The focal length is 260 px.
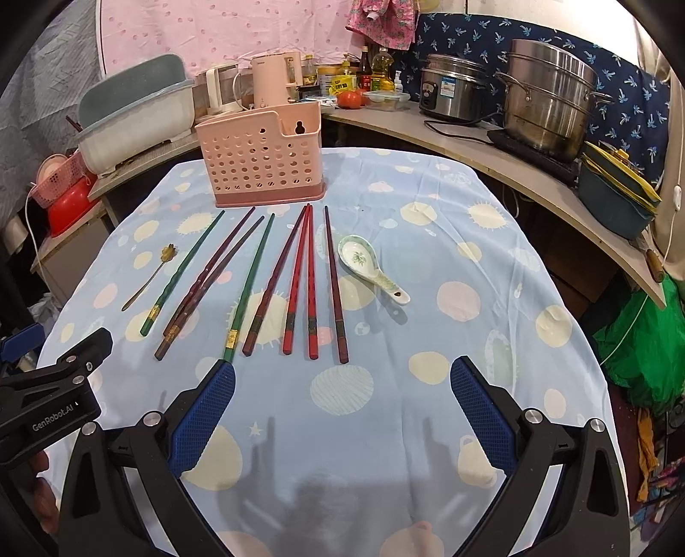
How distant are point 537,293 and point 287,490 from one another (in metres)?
0.309

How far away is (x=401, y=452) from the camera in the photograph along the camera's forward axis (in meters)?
0.159

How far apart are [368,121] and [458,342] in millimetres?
729

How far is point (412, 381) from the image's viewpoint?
0.648ft

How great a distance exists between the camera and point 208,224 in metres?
0.365

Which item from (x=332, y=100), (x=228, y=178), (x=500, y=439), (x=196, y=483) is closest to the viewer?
(x=500, y=439)

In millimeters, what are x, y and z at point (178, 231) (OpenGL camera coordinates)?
(-263, 90, -355)

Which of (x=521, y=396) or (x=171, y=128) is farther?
(x=171, y=128)

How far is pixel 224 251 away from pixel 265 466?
25.9 cm

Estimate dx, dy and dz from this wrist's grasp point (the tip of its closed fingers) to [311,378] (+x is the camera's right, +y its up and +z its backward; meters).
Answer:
(-0.027, -0.035, -0.075)

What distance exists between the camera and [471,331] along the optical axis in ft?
0.743

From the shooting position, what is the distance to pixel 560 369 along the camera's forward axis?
18.6 centimetres

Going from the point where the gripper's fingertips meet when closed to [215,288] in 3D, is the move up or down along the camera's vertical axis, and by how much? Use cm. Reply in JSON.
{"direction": "up", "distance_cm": 3.6}

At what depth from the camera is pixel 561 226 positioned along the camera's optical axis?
46.1 cm

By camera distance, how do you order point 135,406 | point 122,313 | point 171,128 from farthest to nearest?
point 171,128
point 122,313
point 135,406

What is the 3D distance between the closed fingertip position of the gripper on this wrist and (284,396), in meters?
0.092

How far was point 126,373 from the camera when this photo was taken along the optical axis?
0.189 metres

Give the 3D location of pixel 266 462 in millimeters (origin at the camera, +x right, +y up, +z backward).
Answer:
(-56, -123, -154)

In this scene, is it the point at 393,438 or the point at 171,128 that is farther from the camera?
the point at 171,128

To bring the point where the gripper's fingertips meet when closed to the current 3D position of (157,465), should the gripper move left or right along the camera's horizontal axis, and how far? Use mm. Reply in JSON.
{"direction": "left", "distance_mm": 50}

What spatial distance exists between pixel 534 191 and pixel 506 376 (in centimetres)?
42.9

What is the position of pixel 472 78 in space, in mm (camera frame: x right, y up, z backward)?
(434, 714, -612)

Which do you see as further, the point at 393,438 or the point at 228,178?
the point at 228,178

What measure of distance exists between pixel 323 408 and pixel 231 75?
3.463 ft

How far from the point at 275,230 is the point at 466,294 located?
0.814 feet

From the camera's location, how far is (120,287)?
275 millimetres

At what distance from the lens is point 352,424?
176 millimetres
